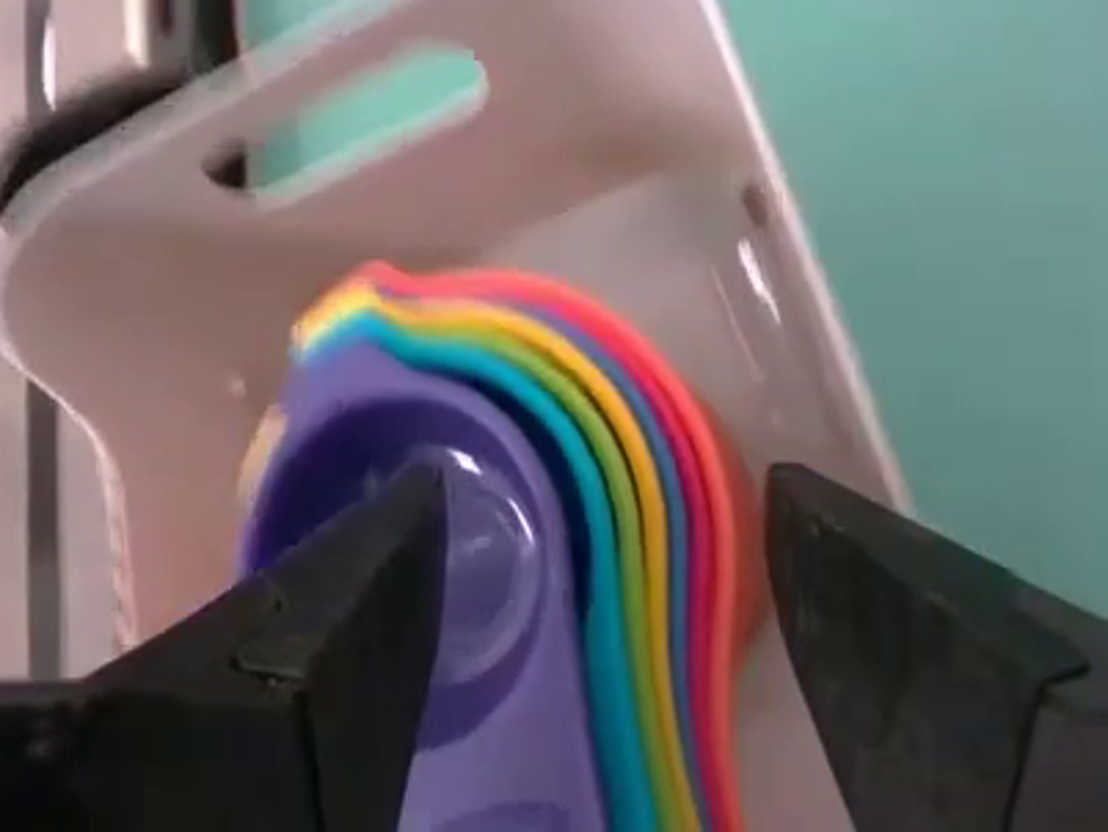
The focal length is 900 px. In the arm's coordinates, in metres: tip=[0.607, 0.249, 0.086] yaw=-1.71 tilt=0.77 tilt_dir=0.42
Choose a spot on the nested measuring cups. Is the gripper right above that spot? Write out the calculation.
Nested measuring cups: at (585, 436)
Spot straight below the gripper: (608, 501)
Gap right in the image ≈ 0.001 m
Gap up in the image ≈ 0.007 m
Image right, in the arm's axes = (cos(yaw), sin(yaw)) = (cos(-1.71), sin(-1.71)) = (-0.139, -0.990)
Image up, in the arm's axes = (-sin(yaw), cos(yaw)) = (0.990, -0.139)
Move = gap right × image right + gap up × image up = 0.001 × (-0.139, -0.990) + 0.007 × (0.990, -0.139) = (0.007, -0.002) m
Target = tip + move = (0.607, 0.249) + (0.007, -0.002) = (0.614, 0.247) m
Length of the move = √(0.007² + (-0.002)²) = 0.007 m
Lined up (within 0.02 m)? 0.007 < 0.02, so yes
